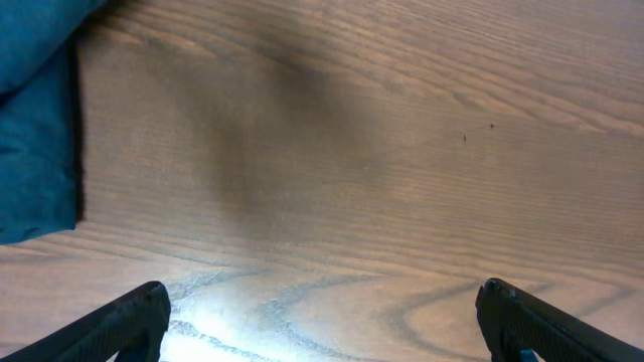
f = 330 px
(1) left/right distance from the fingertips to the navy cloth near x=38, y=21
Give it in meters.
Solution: 0.172 meters left.
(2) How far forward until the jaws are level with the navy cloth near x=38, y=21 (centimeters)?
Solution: About 14.7 centimeters.
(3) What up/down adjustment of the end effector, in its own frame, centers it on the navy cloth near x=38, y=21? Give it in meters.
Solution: 0.073 meters up.
